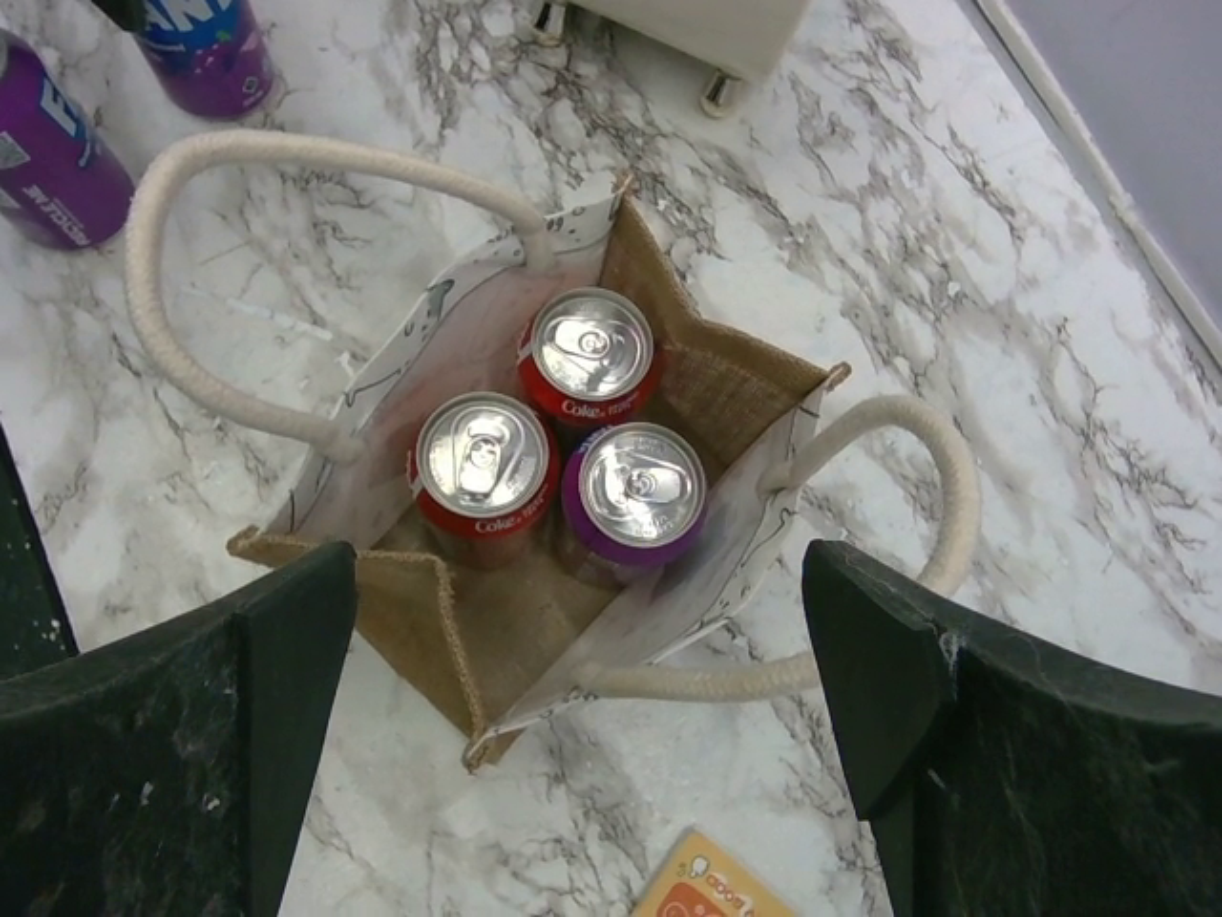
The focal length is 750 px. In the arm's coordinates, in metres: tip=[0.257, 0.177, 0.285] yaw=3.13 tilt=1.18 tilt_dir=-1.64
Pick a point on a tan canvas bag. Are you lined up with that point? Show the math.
Tan canvas bag: at (545, 640)
Where the gripper would land if lowered vertically: (522, 641)
Error right in the image ≈ 0.012 m
Error up in the image ≈ 0.000 m
Image right, in the arm's axes = (cos(yaw), sin(yaw)) = (cos(3.13), sin(3.13)) = (-1.000, 0.012)
Image up, in the arm's axes = (-sin(yaw), cos(yaw)) = (-0.012, -1.000)
Move = error right × image right + error up × image up = 0.012 × (-1.000, 0.012) + 0.000 × (-0.012, -1.000) = (-0.012, 0.000) m
Target = tip + move = (0.257, 0.177) + (-0.012, 0.000) = (0.245, 0.177) m
Length of the move = √((-0.012)² + 0.000²) = 0.012 m
Lined up (within 0.02 m)? 0.012 < 0.02, so yes
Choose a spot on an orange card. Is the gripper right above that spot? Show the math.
Orange card: at (697, 883)
Where the gripper would land if lowered vertically: (522, 641)
Error right in the image ≈ 0.090 m
Error up in the image ≈ -0.121 m
Image right, in the arm's axes = (cos(yaw), sin(yaw)) = (cos(3.13), sin(3.13)) = (-1.000, 0.012)
Image up, in the arm's axes = (-sin(yaw), cos(yaw)) = (-0.012, -1.000)
Move = error right × image right + error up × image up = 0.090 × (-1.000, 0.012) + (-0.121) × (-0.012, -1.000) = (-0.089, 0.122) m
Target = tip + move = (0.257, 0.177) + (-0.089, 0.122) = (0.168, 0.299) m
Length of the move = √((-0.089)² + 0.122²) = 0.151 m
Lined up (within 0.02 m)? 0.151 ≥ 0.02, so no
